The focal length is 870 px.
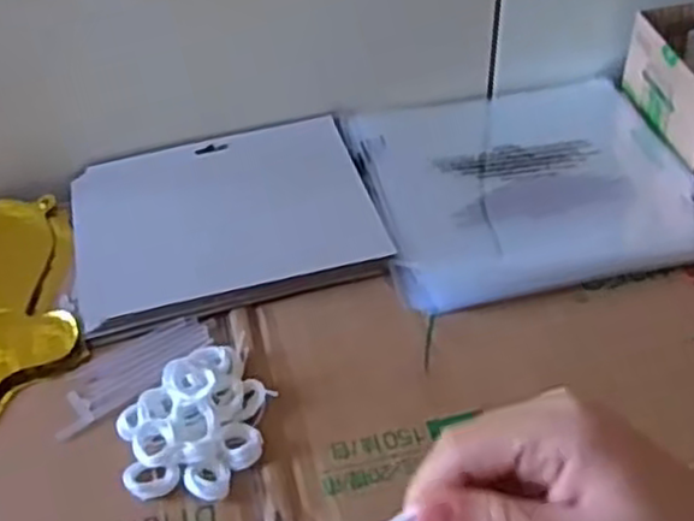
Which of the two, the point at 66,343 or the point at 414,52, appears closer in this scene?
the point at 66,343

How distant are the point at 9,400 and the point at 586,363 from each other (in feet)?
1.134

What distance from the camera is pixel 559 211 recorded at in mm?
605

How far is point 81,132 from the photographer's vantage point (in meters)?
0.702

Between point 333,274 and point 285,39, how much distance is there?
0.831 ft

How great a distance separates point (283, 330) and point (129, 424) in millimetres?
113

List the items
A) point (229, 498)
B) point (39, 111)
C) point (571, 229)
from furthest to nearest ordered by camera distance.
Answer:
point (39, 111), point (571, 229), point (229, 498)

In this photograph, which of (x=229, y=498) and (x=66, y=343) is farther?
(x=66, y=343)

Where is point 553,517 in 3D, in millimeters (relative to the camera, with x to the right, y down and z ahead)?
(62, 78, 272)

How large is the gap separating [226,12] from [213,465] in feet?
1.322

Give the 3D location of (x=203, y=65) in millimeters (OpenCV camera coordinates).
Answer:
(-122, -166, 725)

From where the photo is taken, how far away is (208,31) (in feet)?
2.356

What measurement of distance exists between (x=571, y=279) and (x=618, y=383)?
76mm

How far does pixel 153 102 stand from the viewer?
0.718 meters

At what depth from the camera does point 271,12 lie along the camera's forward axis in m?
0.723

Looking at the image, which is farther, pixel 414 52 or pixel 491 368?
pixel 414 52

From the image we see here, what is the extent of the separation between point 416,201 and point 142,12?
0.283 m

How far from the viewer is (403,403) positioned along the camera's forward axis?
509 millimetres

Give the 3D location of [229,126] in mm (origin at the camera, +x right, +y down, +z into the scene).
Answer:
(-102, -116, 742)

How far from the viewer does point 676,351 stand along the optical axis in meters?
0.531

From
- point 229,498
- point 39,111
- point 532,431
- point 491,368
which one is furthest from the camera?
point 39,111

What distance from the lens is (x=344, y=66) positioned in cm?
74.3

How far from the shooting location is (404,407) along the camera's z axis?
50.7 cm
